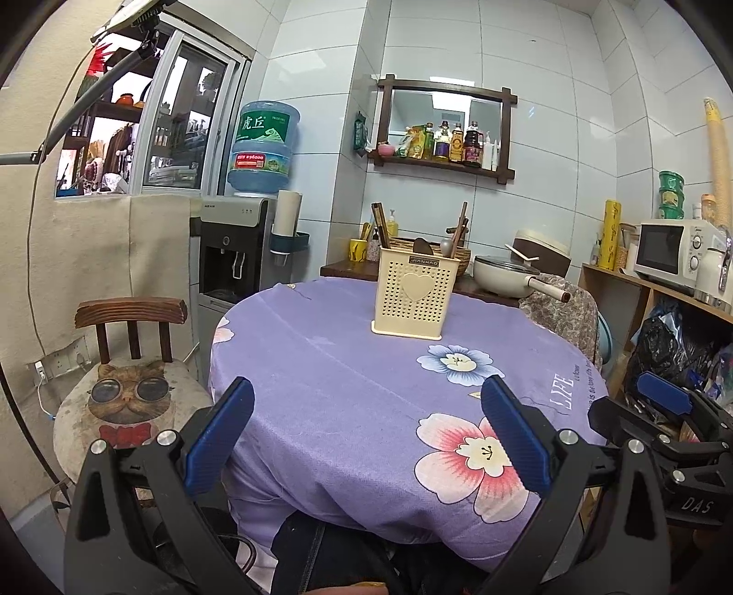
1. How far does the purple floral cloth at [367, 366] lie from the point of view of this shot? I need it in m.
It's roughly 0.39m from the lens.
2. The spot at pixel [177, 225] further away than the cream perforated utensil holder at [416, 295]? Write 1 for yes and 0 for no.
1
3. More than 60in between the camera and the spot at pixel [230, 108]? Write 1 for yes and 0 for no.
0
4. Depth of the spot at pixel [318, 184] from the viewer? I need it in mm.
1124mm.
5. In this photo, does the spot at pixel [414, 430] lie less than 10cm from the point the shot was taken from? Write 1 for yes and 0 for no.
0
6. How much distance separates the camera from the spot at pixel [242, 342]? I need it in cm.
About 40cm.
